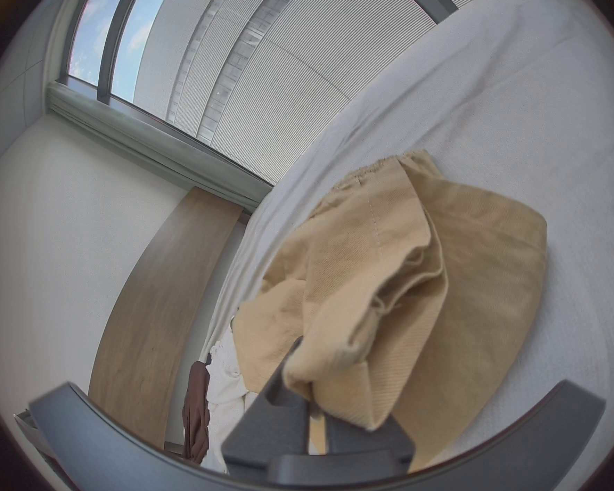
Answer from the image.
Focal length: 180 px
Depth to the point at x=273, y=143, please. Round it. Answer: The point at x=273, y=143 lies at roughly 101 cm from the camera.
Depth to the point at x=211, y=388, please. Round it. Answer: The point at x=211, y=388 lies at roughly 26 cm from the camera.
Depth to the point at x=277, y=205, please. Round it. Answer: The point at x=277, y=205 lies at roughly 67 cm from the camera.
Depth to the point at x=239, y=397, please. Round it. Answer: The point at x=239, y=397 lies at roughly 24 cm from the camera.
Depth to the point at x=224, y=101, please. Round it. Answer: The point at x=224, y=101 lies at roughly 77 cm from the camera.
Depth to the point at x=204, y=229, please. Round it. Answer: The point at x=204, y=229 lies at roughly 101 cm from the camera.
